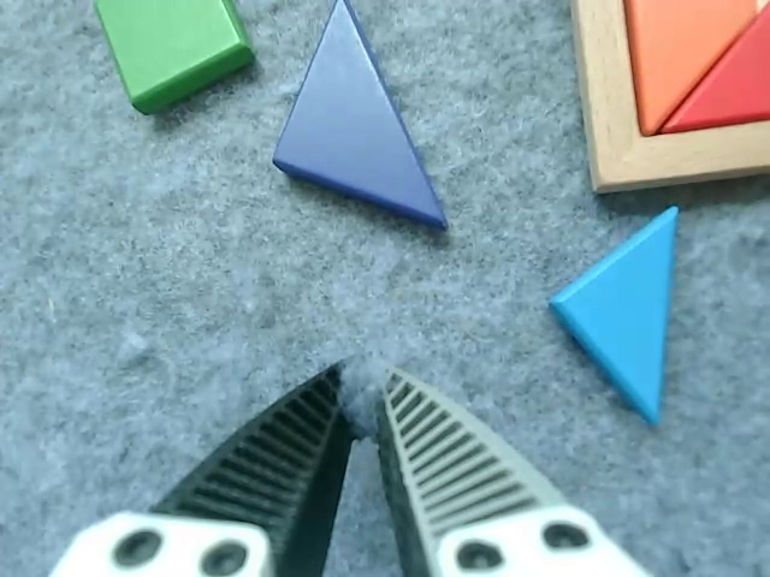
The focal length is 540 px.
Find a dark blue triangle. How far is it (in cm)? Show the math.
Position in the image: (356, 126)
Edges: (277, 165), (398, 111)
Size in the image = √((398 − 277)² + (165 − 111)²) = 133 px
True size ≈ 3.2 cm
Distance from the camera = focal length × true size ÷ size in the image = 540 × 3.2 ÷ 133 = 13.0 cm
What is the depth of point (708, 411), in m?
0.121
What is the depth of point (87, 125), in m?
0.154
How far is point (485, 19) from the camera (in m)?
0.137
